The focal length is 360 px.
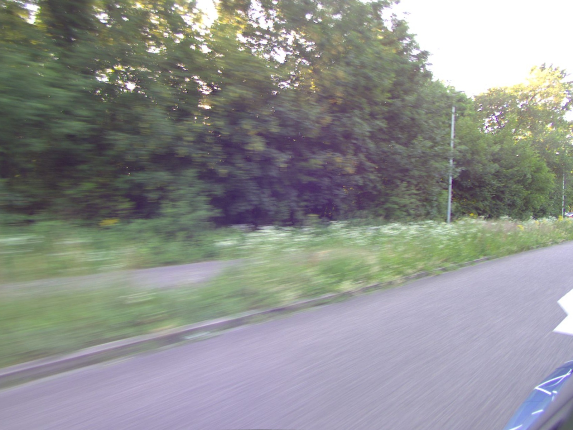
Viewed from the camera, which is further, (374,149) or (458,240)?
(374,149)

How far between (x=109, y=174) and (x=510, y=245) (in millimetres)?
14642

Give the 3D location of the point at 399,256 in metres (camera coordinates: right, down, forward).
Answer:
(2.83, 0.99, 9.20)

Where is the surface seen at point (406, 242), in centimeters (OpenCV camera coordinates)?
(282, 62, 869)

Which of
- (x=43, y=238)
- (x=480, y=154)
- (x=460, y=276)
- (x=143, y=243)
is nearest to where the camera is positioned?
(x=43, y=238)

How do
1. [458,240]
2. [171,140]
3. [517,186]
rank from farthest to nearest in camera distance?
[517,186], [458,240], [171,140]

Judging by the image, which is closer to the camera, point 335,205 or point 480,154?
point 335,205

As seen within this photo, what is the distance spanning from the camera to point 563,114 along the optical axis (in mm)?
41086

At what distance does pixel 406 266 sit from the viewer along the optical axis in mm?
8628

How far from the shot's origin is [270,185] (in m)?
15.5

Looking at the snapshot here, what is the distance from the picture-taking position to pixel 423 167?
19.0 meters

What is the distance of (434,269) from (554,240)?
14.1m

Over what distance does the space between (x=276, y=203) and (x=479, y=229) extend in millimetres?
7287

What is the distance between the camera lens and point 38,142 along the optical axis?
29.0 feet

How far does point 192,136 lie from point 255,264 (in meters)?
5.84

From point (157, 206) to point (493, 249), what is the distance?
11607 millimetres

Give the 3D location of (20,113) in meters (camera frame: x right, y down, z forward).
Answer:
(-6.76, -2.47, 8.54)

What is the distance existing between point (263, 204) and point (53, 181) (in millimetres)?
7262

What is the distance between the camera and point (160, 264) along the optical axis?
8.92 m

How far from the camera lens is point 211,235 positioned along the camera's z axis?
427 inches

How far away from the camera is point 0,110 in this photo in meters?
8.41

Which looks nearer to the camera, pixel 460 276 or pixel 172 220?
pixel 460 276

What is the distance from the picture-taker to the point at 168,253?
9.31m
